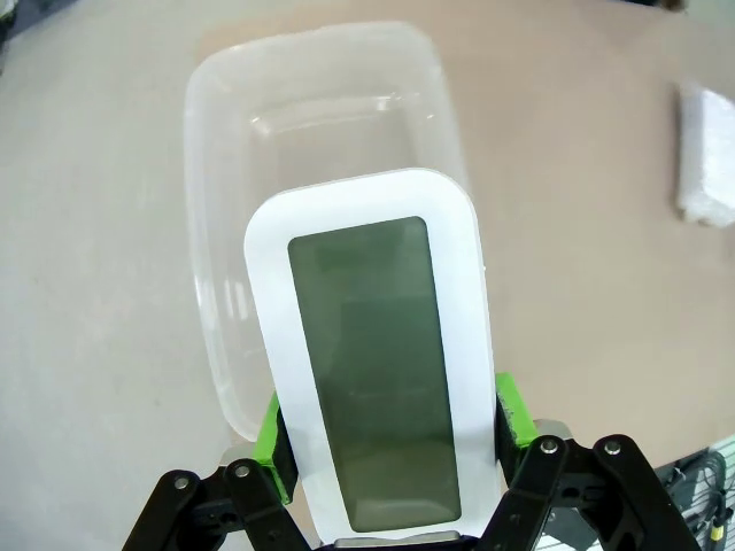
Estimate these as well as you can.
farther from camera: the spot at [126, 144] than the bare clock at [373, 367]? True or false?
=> true
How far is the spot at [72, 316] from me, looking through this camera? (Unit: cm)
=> 42 cm
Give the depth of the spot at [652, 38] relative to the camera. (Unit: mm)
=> 376 mm
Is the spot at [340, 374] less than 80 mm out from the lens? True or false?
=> false
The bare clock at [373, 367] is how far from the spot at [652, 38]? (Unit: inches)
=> 22 in
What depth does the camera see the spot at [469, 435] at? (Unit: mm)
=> 118 mm
